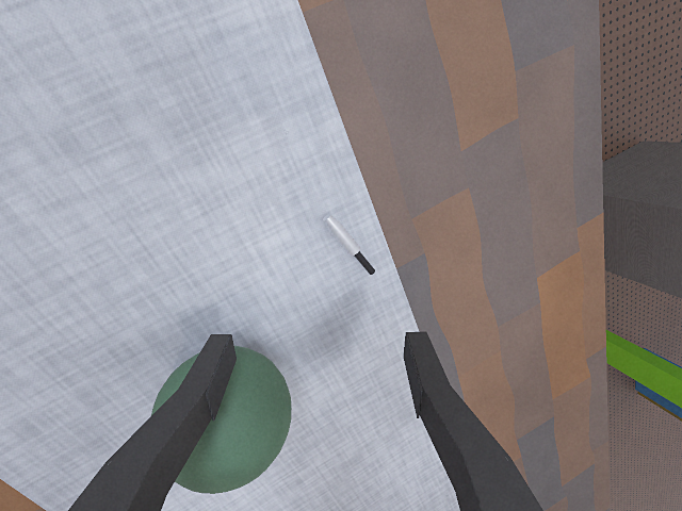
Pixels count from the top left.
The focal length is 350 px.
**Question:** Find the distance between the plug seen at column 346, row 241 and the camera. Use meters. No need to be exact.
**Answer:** 0.18 m

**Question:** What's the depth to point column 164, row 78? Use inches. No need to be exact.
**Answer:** 5 in

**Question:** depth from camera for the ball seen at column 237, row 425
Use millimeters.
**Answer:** 136 mm

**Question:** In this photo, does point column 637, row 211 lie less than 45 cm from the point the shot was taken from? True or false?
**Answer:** false

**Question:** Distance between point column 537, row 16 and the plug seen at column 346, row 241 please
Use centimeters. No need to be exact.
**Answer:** 15 cm

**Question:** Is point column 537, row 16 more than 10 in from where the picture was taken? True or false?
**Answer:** false

